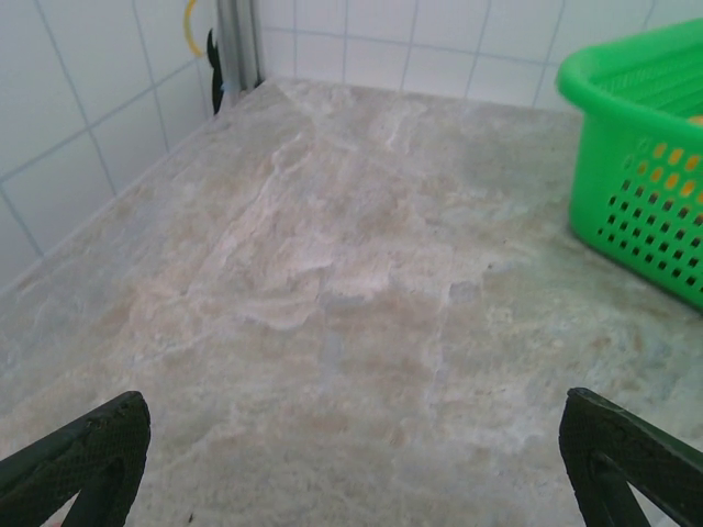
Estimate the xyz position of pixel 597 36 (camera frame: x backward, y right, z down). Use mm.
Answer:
(-423, 245, -227)

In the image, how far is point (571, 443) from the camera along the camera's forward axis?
0.09 m

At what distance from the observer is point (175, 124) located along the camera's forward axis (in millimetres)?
434

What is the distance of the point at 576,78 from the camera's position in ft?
0.71

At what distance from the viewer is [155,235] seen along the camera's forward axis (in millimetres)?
270

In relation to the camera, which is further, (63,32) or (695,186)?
(63,32)

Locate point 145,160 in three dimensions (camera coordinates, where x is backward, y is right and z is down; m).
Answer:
(-0.401, -0.192, -0.098)

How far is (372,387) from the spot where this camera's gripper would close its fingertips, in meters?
0.10

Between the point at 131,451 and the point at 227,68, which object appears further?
the point at 227,68

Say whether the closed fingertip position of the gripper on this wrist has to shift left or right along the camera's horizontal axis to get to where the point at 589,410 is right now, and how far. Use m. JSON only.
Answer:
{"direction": "right", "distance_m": 0.046}

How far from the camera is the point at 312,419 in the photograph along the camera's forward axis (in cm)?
18.1

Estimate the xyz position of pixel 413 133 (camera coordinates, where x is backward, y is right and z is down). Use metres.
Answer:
(-0.388, 0.057, -0.119)

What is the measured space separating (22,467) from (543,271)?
253mm

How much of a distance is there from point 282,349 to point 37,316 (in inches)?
5.10

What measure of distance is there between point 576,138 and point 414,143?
0.498ft

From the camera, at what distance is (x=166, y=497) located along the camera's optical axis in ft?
0.51

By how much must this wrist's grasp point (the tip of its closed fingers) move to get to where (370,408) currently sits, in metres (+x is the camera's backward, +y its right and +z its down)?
(-0.090, 0.008, 0.029)

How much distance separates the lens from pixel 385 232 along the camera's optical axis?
0.916 ft

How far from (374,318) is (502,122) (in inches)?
11.15

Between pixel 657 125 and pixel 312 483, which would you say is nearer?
pixel 312 483

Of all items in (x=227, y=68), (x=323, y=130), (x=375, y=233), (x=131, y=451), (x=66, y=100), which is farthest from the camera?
(x=227, y=68)

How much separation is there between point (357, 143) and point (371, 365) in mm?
226

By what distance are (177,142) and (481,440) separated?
0.41m

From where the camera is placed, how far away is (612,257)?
257mm

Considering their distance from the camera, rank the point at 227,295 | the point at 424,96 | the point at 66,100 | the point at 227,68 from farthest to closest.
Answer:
the point at 227,68, the point at 424,96, the point at 66,100, the point at 227,295

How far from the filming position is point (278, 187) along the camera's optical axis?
316 mm

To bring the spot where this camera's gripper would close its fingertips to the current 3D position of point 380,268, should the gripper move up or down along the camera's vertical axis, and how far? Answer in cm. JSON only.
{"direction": "up", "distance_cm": 3.1}
